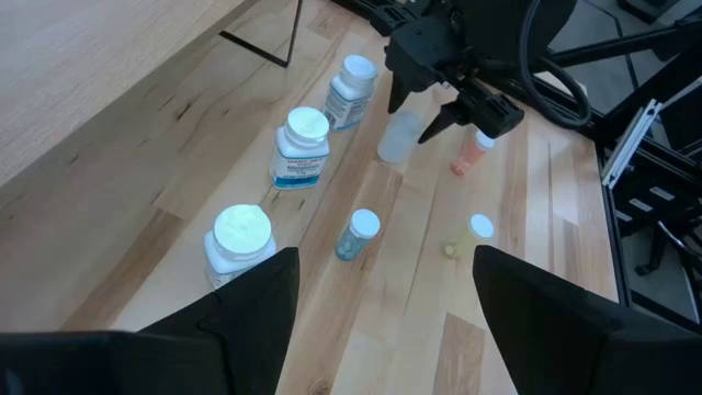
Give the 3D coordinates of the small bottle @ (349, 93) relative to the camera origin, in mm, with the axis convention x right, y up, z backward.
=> (-5, 122, -402)
